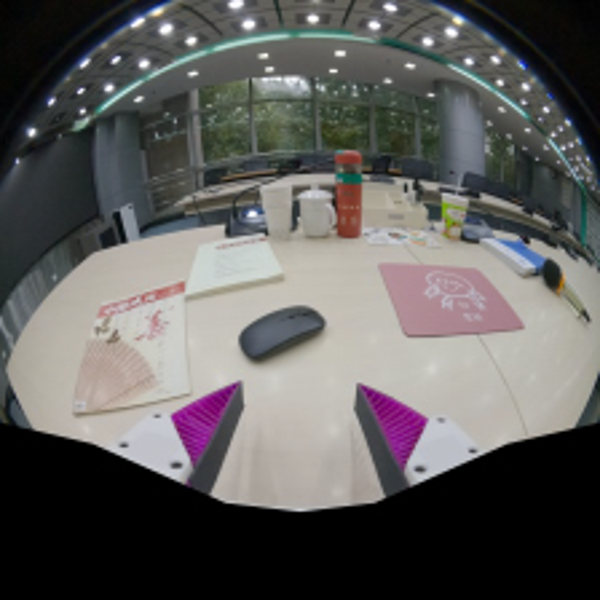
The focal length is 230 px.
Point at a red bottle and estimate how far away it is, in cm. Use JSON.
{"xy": [349, 164], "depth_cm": 47.6}
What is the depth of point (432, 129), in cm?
403.1
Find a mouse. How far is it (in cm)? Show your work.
Position in the image: (277, 333)
Opposite edges: (242, 349), (316, 311)
Apparent size = √((316 - 242)² + (349 - 311)²) = 83 px
Actual size ≈ 10.5 cm
Distance from the camera = focal length × actual size / apparent size = 230 × 10.5 / 83 = 29.1 cm
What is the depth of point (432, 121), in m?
3.878
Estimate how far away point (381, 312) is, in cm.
32.9
